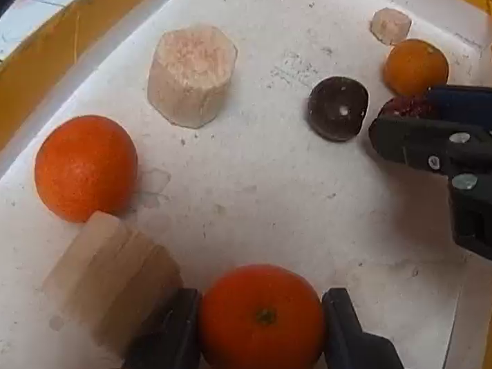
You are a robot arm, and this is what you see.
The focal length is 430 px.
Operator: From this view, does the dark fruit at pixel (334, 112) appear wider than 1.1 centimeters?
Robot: Yes.
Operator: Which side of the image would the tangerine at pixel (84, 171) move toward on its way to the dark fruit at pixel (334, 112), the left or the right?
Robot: right
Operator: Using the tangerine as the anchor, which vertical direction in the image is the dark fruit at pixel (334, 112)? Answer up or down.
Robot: up
